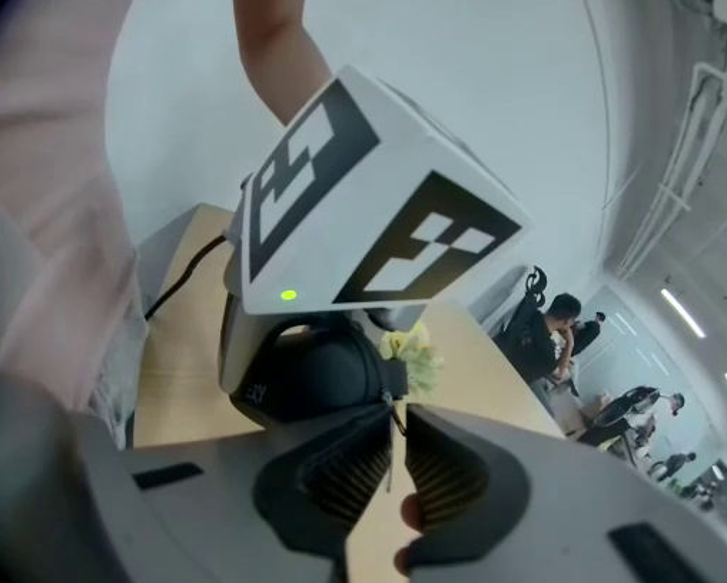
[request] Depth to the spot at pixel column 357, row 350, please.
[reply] 122 millimeters
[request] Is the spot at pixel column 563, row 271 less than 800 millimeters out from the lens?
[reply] nope
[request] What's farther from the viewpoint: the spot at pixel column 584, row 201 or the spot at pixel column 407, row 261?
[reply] the spot at pixel column 584, row 201
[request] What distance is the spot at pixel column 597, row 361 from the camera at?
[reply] 2473 millimeters
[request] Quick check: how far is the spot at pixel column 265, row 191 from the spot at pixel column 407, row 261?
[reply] 62 millimeters
